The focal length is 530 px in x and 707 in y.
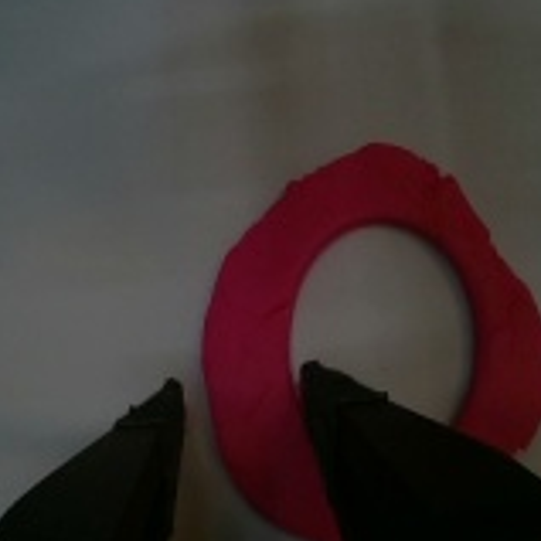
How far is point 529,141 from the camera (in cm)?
18.3

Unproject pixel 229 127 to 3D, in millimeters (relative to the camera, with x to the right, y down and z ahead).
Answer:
(-14, -36, 180)

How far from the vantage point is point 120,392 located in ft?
0.528

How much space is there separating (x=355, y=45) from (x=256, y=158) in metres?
0.046

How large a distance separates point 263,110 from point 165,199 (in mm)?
40

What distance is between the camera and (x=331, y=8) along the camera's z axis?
0.624 ft

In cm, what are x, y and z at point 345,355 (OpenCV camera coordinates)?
(2.3, 2.0, 16.5)

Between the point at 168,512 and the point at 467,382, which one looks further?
the point at 467,382

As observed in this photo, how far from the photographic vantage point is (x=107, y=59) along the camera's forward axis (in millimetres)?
185

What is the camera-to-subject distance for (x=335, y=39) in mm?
188

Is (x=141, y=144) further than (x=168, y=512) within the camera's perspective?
Yes

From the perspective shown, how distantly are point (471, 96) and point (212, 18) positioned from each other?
0.295ft

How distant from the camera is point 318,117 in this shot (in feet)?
0.594

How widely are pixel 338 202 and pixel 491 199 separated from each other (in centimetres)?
5.0

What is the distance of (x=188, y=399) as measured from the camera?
160mm

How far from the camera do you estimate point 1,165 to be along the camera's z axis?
0.176 m

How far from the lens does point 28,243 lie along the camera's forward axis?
0.562ft

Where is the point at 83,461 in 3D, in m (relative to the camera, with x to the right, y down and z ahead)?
(-0.035, 0.027, 0.095)

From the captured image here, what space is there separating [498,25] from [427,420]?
0.427 ft

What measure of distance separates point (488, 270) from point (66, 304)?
13.3cm
